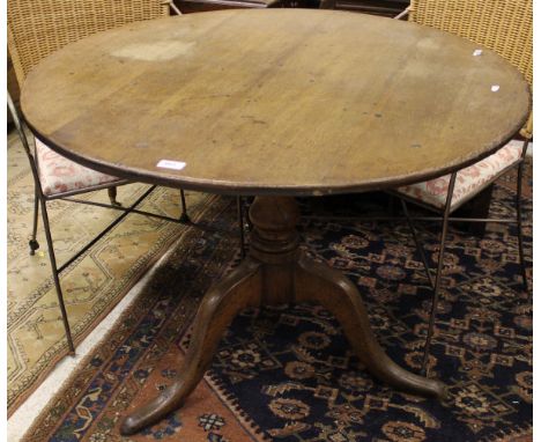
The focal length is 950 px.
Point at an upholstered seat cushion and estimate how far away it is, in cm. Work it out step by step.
Pixel: (465, 178)
Opposite edges: (406, 196), (521, 153)
Size in pixels = sqrt((521 - 406)^2 + (196 - 153)^2) = 123 px
Actual size: about 28.1 cm
Depth = focal length * actual size / size in pixels = 950 * 28.1 / 123 = 217.0 cm
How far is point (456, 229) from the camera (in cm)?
270.6
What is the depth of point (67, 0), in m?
2.422
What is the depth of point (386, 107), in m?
1.856
